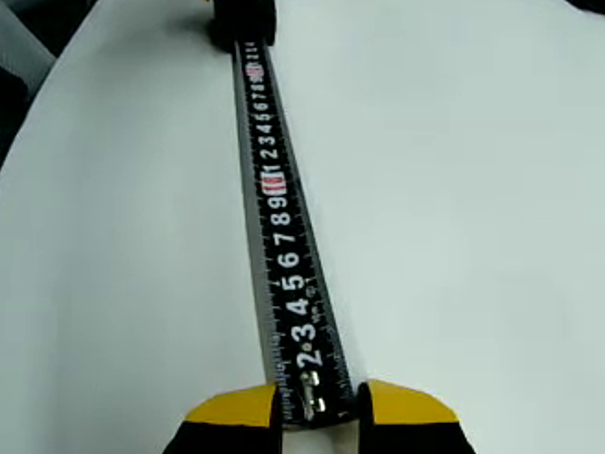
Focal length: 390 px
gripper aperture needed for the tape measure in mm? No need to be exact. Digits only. 26
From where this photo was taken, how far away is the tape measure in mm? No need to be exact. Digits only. 134
